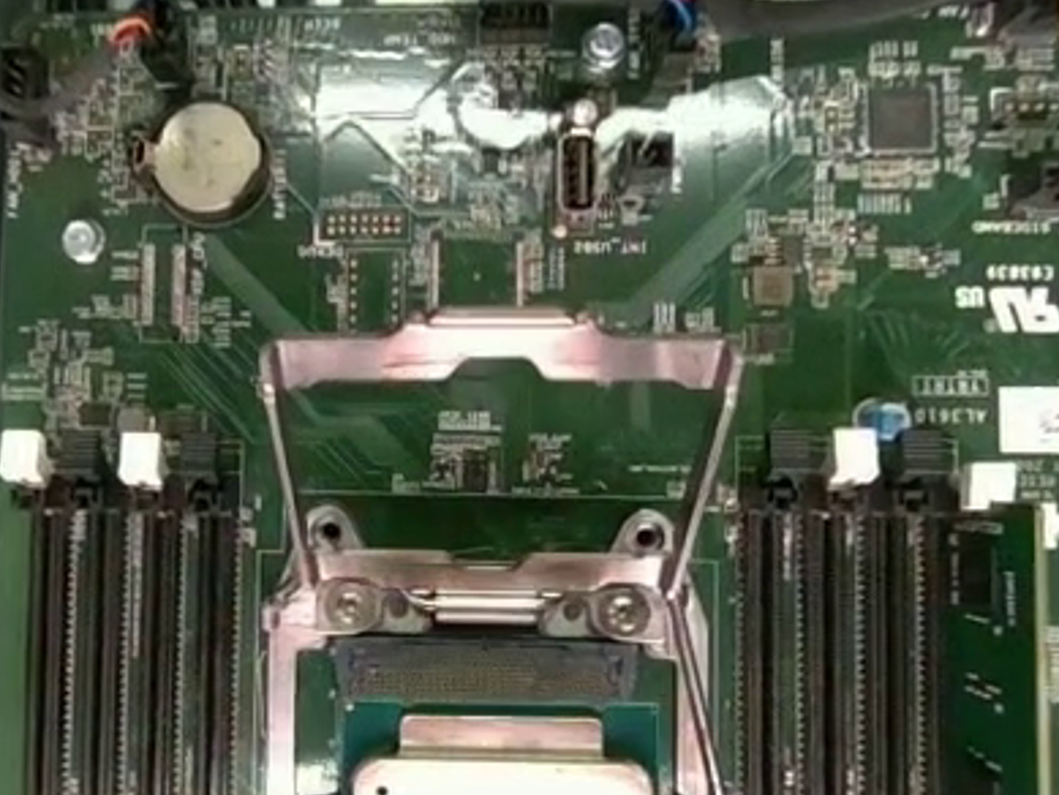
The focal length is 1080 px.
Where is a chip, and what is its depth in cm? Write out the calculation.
Position in the image: (899, 110)
Edges: (867, 118), (935, 118)
Apparent size = 935 - 867 = 68 px
Physical size ≈ 1.2 cm
Depth = focal length × physical size / apparent size = 1080 × 1.2 / 68 = 19.1 cm
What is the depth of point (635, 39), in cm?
19.3
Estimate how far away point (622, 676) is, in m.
0.181
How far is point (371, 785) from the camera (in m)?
0.149
